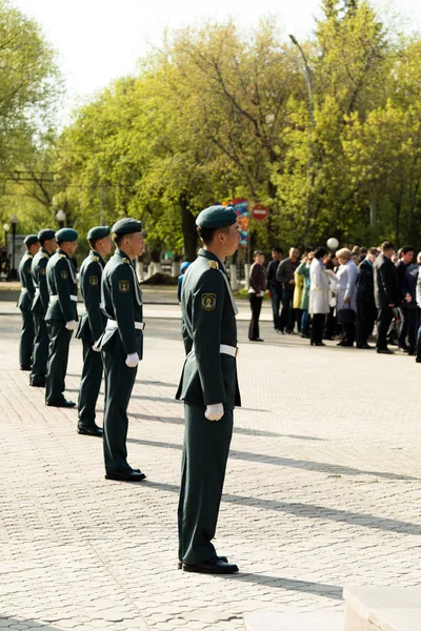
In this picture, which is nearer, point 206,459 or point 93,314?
point 206,459

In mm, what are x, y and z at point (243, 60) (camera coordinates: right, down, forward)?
(1183, -9106, 41062)

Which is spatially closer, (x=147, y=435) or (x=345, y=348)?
(x=147, y=435)

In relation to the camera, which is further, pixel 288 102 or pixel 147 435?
pixel 288 102

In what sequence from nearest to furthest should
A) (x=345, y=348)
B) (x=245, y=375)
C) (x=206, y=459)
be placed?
(x=206, y=459) < (x=245, y=375) < (x=345, y=348)

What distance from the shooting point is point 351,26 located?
3941 cm

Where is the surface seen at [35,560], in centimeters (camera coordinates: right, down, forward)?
(-90, 126, 594)

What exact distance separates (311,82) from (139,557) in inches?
1303

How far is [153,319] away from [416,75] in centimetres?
1915

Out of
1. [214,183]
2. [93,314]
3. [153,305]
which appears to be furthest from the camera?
[214,183]

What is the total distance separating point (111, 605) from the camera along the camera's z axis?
511cm

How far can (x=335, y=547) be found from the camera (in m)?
6.28

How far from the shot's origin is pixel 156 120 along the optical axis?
50156 millimetres

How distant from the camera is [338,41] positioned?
39.0 metres

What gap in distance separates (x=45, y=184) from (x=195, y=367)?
6769cm

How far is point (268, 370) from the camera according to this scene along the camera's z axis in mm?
16531

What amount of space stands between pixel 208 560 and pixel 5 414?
608 centimetres

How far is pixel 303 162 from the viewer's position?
38.3 m

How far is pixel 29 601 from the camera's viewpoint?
517cm

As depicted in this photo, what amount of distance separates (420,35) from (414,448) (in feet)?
127

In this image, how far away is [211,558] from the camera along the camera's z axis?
5.73m

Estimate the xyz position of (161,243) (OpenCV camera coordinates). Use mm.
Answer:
(-2769, -4080, 65125)

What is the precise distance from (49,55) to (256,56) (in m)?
9.81
